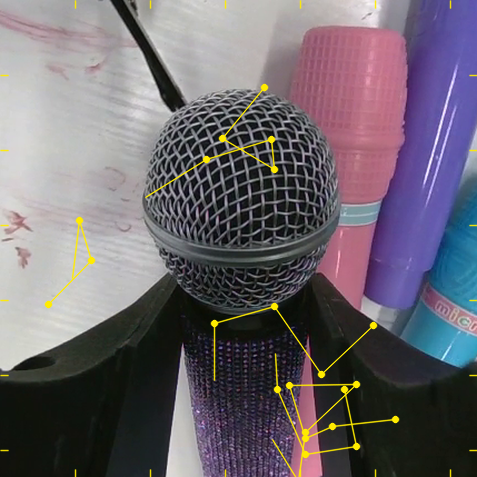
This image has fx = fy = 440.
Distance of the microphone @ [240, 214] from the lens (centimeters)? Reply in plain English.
Around 9.6 cm.
